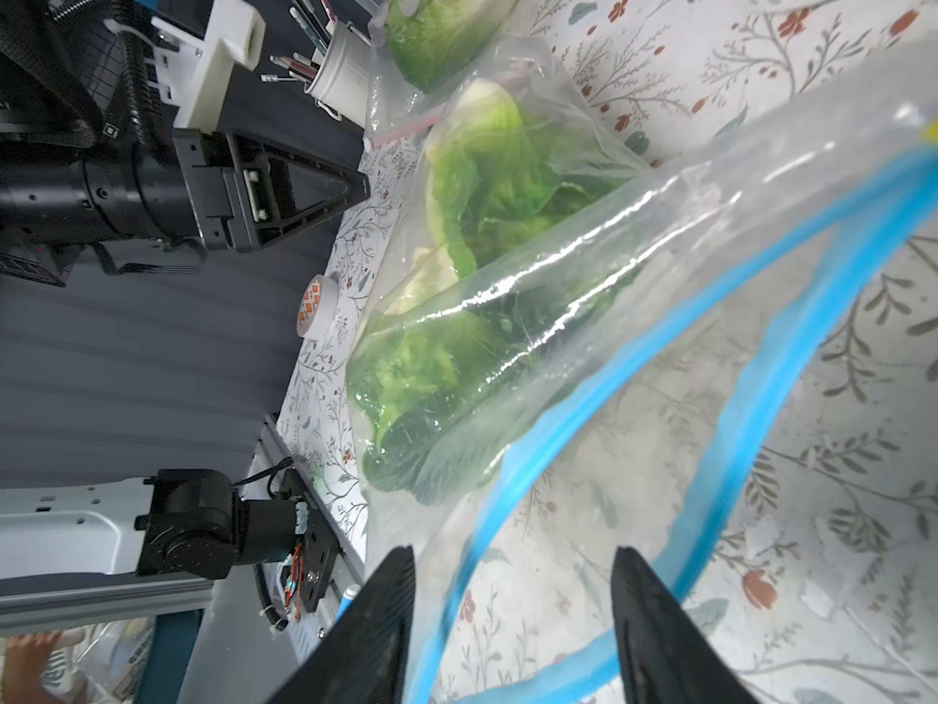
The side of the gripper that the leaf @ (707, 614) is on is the right.
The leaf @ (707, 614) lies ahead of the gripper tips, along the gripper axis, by 0.04 meters.
